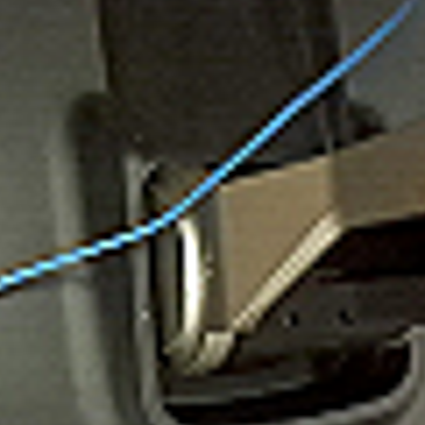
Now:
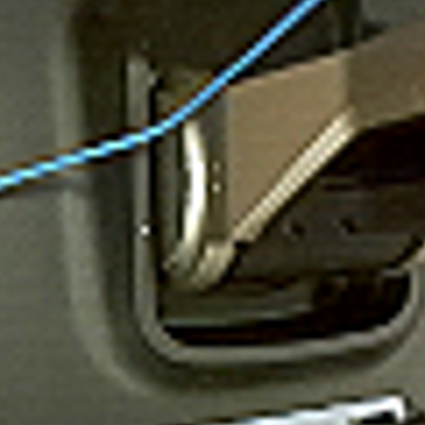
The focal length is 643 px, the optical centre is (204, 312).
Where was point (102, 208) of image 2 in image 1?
[103, 300]
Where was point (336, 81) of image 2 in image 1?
[322, 184]
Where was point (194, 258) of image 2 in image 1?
[195, 345]
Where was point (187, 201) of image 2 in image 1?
[186, 290]
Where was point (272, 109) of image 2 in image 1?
[262, 208]
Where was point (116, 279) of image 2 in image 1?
[120, 367]
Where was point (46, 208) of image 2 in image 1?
[48, 303]
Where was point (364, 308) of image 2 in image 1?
[365, 379]
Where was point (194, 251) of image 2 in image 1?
[195, 338]
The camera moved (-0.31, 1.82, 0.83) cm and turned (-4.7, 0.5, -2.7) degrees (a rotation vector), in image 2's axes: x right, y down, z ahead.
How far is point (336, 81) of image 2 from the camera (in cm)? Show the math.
Match in image 1: (322, 184)
Lens distortion: small
With the camera's turn undone = (322, 184) rotated by (4.7, -0.5, 2.7) degrees = (326, 134)
Disparity in y = 134 − 81 = 53 px
Pixels from centre = 134 − 312 = -178 px
Depth = (focal length × move down − pixels from centre × move ahead) / disparity = (643 × 1.82 − (-178) × 0.83) / 53 = (1170.26 − (-147.74)) / 53 = 1318 / 53 = 24.9 cm
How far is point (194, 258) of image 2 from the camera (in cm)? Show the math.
Match in image 1: (195, 345)
Lens distortion: small
With the camera's turn undone = (195, 345) rotated by (4.7, -0.5, 2.7) degrees = (189, 292)
Disparity in y = 292 − 258 = 34 px
Pixels from centre = 292 − 312 = -20 px
Depth = (focal length × move down − pixels from centre × move ahead) / disparity = (643 × 1.82 − (-20) × 0.83) / 34 = (1170.26 − (-16.6)) / 34 = 1186.86 / 34 = 34.9 cm
